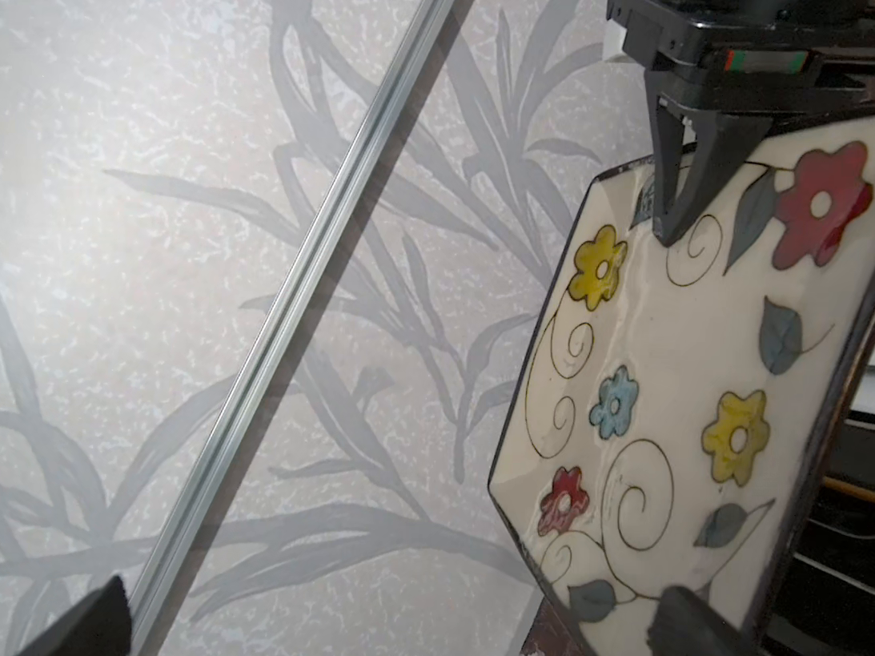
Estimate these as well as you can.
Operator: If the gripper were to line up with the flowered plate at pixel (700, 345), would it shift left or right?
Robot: right
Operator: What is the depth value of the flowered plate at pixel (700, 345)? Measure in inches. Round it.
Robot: around 9 inches
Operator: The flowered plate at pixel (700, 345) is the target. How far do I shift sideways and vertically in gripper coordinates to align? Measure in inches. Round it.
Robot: 5 inches right and 1 inch down
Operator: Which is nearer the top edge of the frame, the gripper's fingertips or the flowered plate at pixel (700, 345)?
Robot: the flowered plate at pixel (700, 345)
